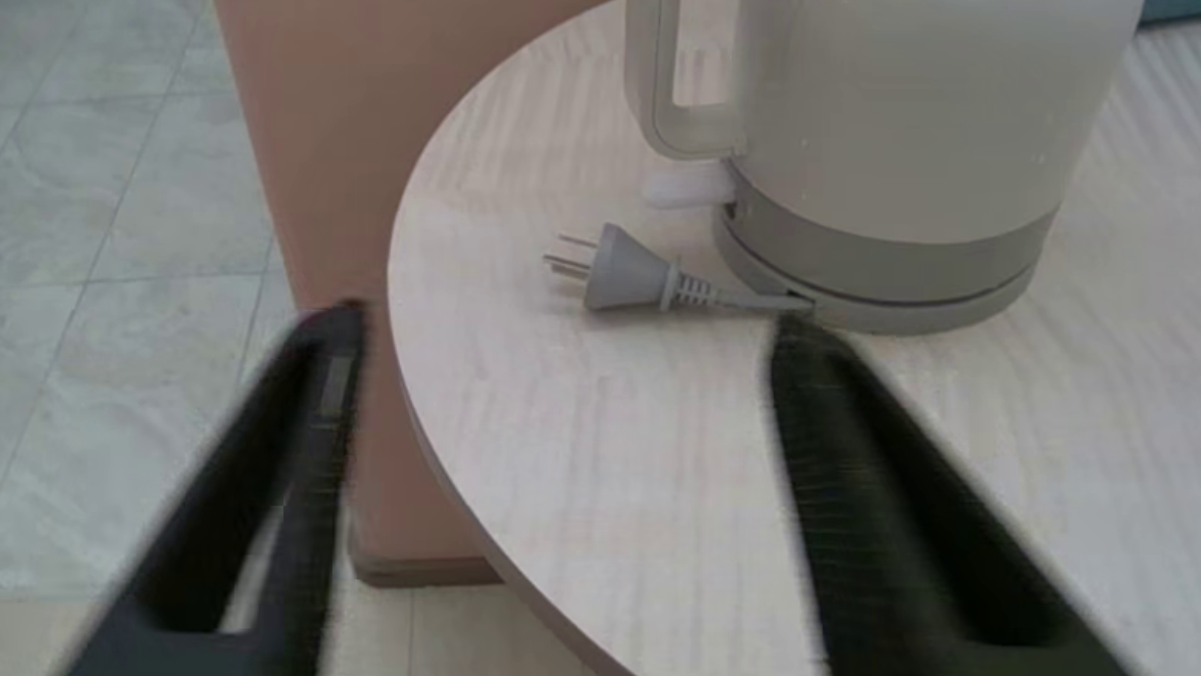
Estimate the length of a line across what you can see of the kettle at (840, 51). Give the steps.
Real span ≈ 17.7 cm
Edge pixels: (627, 2), (1097, 111)
Span in the image = √((1097 − 627)² + (111 − 2)²) = 482 px
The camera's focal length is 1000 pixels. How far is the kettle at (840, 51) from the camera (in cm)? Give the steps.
Distance = focal length × real span / span in the image = 1000 × 17.7 / 482 = 36.7 cm
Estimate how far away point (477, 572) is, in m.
1.208
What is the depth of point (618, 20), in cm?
61.3
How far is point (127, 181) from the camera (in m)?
1.855
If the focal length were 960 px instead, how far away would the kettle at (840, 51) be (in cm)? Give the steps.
Distance = focal length × real span / span in the image = 960 × 17.7 / 482 = 35.3 cm
